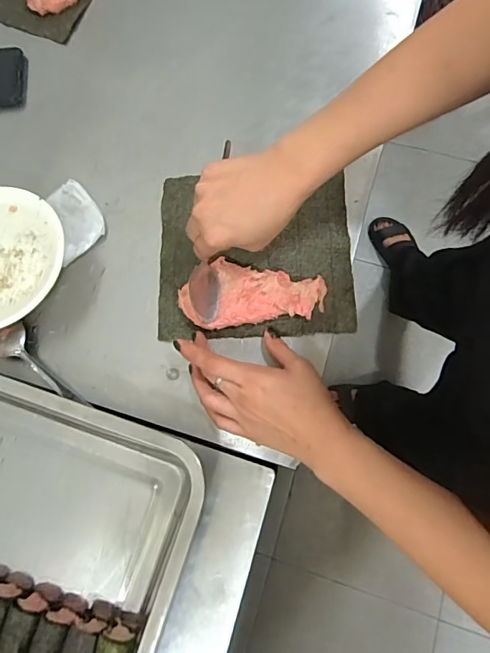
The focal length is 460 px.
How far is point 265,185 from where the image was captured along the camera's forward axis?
337 mm

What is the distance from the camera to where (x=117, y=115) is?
1.689 ft

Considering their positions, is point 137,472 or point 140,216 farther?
point 140,216

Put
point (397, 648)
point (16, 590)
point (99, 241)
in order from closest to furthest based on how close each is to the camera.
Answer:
point (16, 590) → point (99, 241) → point (397, 648)

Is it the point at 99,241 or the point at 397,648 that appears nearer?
the point at 99,241

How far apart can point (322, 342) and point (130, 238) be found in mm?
229

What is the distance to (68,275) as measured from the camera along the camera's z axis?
482mm

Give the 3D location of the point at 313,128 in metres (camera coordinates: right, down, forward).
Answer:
(0.051, -0.148, 0.326)

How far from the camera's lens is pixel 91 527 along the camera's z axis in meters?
0.446

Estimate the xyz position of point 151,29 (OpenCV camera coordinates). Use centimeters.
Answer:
(-11.4, -36.5, 52.9)

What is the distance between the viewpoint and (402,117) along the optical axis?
1.023 ft

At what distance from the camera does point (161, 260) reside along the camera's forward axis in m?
0.477

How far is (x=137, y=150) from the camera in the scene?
0.507 meters

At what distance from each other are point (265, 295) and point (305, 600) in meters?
0.933

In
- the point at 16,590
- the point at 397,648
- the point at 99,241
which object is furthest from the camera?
the point at 397,648

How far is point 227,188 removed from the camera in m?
0.348

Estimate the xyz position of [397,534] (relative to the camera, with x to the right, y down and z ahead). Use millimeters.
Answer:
(107, 143, 340)

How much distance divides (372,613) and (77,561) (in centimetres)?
89.8

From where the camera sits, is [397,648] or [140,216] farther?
[397,648]

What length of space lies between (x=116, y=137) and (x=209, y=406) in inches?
12.72

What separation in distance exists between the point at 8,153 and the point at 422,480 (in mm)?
526

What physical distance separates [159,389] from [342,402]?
796 mm

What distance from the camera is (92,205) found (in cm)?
48.9
